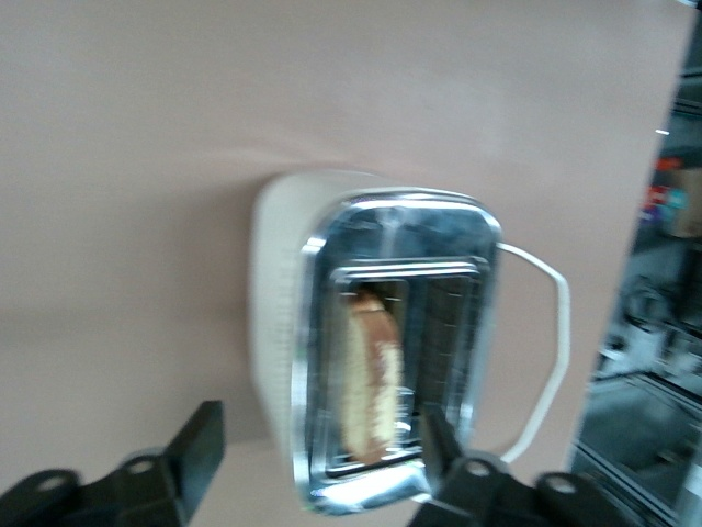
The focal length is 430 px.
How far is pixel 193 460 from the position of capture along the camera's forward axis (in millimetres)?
121

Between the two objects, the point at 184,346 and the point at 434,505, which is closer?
the point at 434,505

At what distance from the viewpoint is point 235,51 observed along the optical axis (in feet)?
1.199

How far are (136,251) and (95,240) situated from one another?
0.033 m

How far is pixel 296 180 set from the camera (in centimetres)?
36.4

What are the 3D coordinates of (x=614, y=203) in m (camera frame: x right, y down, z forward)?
(0.374, -0.088, 0.603)

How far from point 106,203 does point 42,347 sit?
0.141 meters

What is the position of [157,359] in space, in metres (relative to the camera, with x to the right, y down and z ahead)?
(-0.192, 0.092, 0.413)

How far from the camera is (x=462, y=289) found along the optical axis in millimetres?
308

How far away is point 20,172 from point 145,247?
0.348ft

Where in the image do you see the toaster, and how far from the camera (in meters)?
(280, 331), 0.303 meters

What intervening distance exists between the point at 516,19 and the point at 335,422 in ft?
1.493

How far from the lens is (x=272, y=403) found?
349mm

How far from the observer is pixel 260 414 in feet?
1.557

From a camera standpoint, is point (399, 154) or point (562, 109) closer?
point (399, 154)

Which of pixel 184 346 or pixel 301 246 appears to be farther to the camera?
pixel 184 346

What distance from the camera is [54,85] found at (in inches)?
12.76

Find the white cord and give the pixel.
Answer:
(563,349)

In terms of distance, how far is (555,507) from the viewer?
0.093 meters
